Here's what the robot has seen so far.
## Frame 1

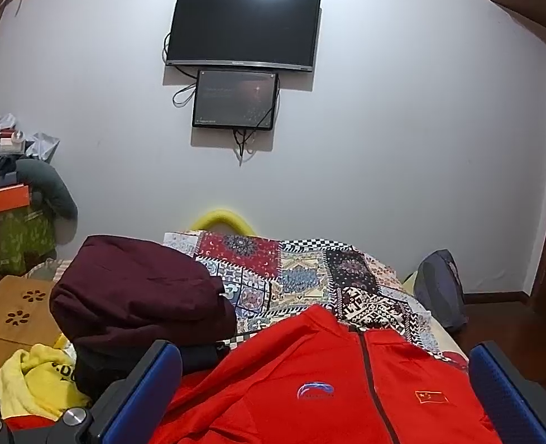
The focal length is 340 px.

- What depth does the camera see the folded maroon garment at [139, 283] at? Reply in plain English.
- About 0.48 metres.
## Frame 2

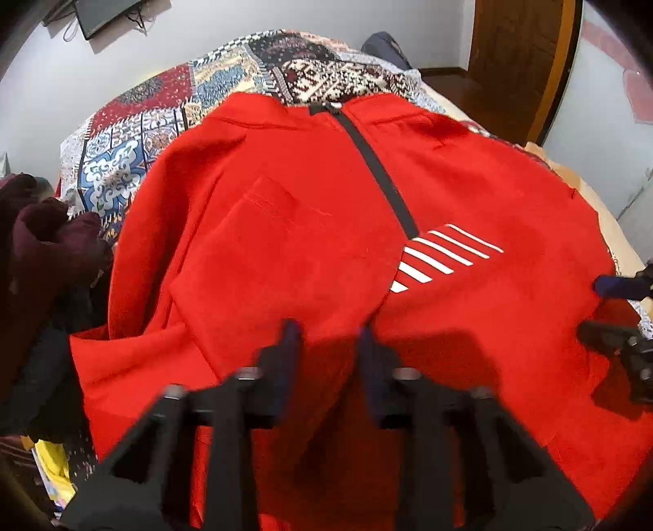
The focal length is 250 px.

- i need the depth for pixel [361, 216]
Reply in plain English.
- The camera is 0.16 metres from pixel [361, 216].
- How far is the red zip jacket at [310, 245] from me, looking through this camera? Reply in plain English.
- Looks like 0.15 metres.
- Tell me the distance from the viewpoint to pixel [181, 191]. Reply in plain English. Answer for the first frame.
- 1.73 metres or so.
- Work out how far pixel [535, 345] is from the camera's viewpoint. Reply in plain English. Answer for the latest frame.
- Maybe 0.10 metres.
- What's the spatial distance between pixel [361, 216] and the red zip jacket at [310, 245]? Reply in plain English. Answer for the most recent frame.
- Roughly 0.04 metres.
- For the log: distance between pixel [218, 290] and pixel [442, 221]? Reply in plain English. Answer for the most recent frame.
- About 0.15 metres.
